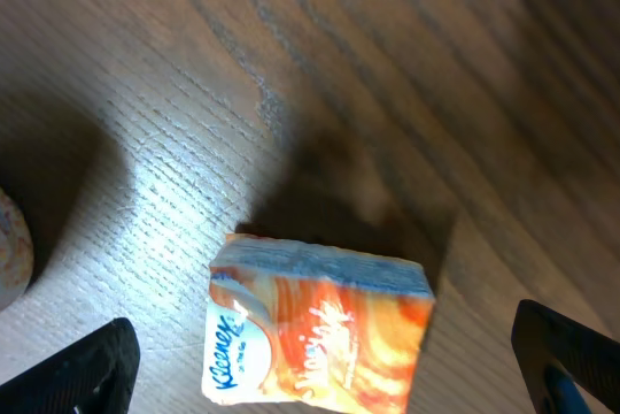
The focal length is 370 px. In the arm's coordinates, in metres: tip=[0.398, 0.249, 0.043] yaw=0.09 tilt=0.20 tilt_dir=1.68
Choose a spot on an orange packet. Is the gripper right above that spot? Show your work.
Orange packet: pixel (319, 311)
Going straight down, the gripper lands at: (314, 302)
Offset right in the picture ≈ 0.001 m
Offset up in the picture ≈ -0.002 m
Picture right, in the arm's axes = (cos(yaw), sin(yaw)) = (cos(0.09), sin(0.09)) = (0.996, 0.090)
Picture up, in the arm's axes = (-sin(yaw), cos(yaw)) = (-0.090, 0.996)
Move = offset right · picture right + offset up · picture up = 0.001 · (0.996, 0.090) + (-0.002) · (-0.090, 0.996) = (0.001, -0.002) m
Goal = tip + move = (0.398, 0.249) + (0.001, -0.002) = (0.399, 0.247) m
Distance to move = √(0.001² + (-0.002)²) = 0.002 m
Lined up (within 0.02 m)? 0.002 < 0.02, so yes
